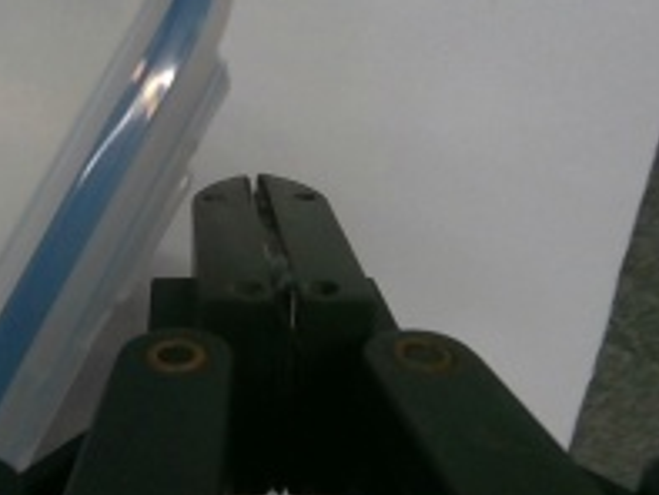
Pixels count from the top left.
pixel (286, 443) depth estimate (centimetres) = 8
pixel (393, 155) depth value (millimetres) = 188
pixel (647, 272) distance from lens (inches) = 38
